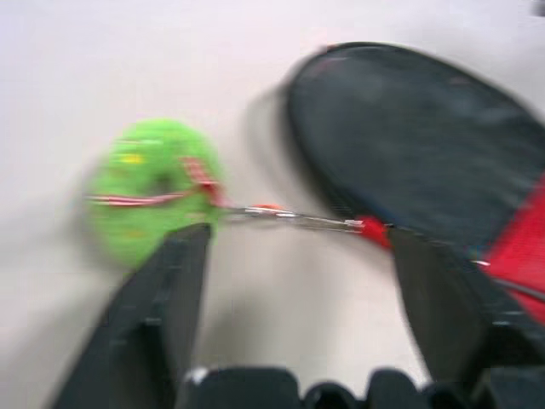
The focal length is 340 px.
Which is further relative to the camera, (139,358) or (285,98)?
(285,98)

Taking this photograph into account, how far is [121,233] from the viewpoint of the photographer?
0.432ft

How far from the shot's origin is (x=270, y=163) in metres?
0.180

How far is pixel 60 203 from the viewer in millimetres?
142

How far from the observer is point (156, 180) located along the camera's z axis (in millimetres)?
150

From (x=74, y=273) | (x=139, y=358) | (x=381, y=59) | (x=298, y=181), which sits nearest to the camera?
(x=139, y=358)

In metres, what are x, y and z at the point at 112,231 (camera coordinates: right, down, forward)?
(-0.063, 0.010, 0.132)

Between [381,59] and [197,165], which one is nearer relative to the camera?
[197,165]

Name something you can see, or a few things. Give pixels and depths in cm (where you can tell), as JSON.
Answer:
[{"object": "table", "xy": [129, 51]}, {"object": "case", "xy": [418, 135], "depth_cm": 19.5}]

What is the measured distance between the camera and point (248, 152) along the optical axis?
182 millimetres

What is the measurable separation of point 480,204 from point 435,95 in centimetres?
8.6

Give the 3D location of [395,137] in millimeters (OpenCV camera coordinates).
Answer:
(69, -39, 189)

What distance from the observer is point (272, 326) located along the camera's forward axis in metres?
0.128

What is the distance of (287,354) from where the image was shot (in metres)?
0.123

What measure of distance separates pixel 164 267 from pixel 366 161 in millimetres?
130

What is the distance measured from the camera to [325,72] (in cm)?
21.2

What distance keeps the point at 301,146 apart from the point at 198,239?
10.4 cm

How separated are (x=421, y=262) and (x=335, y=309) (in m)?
0.056
